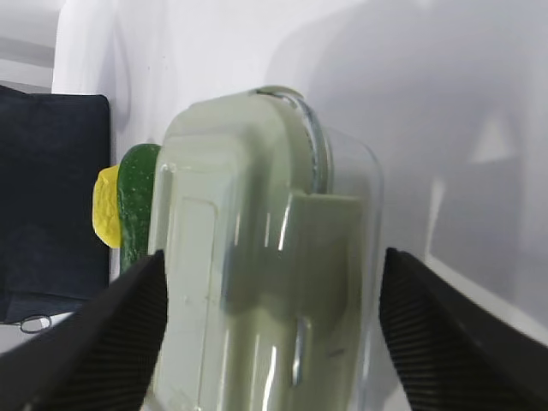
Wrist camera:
> Which direction, left or right, would you tug the cucumber to get it farther from the middle of the image?
Left
> If a right-to-left scan line sweeps across the photo, does it pass the gripper after or before the cucumber?
Before
> Moving the yellow lemon away from the photo's centre by pulling: which side is the puller on, right or left?
Left
